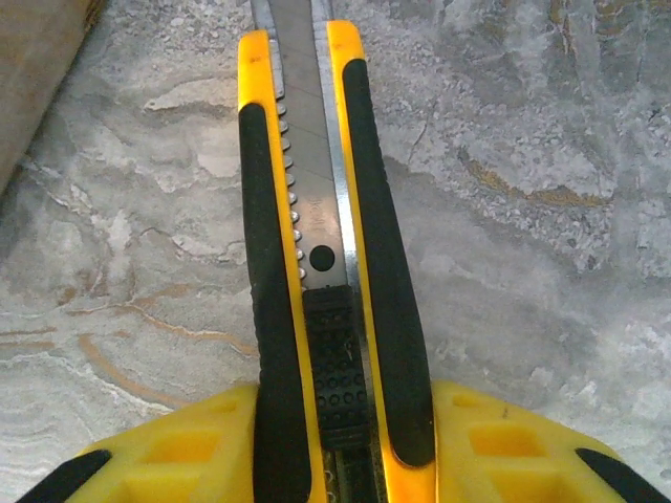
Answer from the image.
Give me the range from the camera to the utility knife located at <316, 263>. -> 3.4 inches
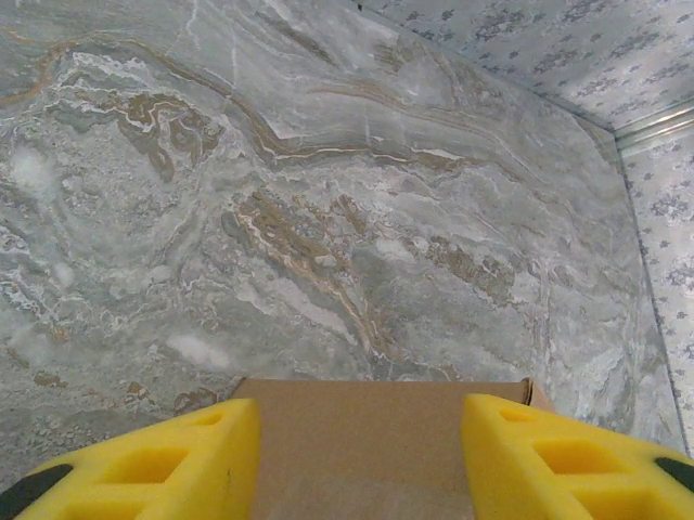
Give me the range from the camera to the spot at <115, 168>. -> 8.2 inches
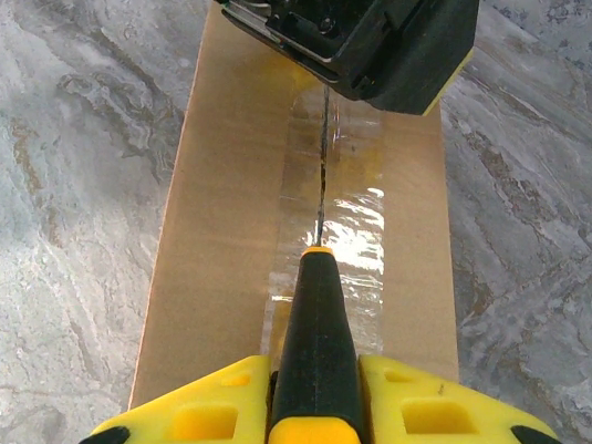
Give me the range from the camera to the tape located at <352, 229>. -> 7.9 inches
